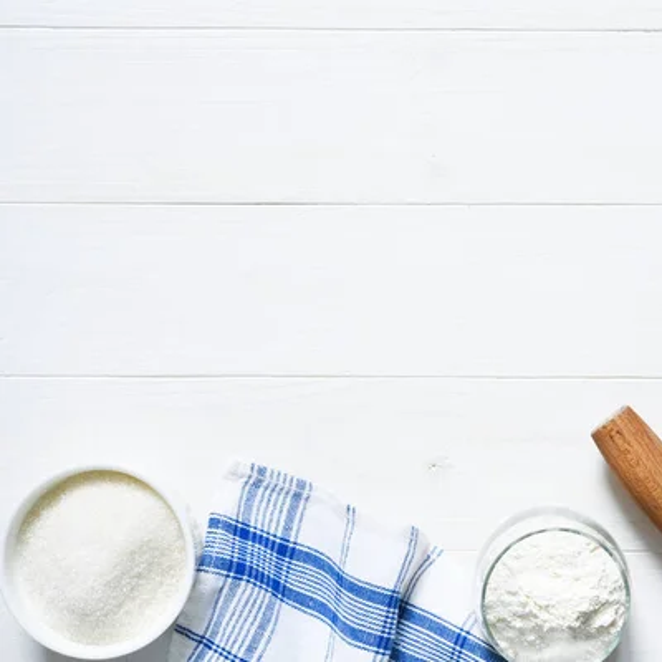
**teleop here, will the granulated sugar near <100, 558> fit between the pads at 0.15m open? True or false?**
true

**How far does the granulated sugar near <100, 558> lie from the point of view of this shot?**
Looks like 82.1cm.

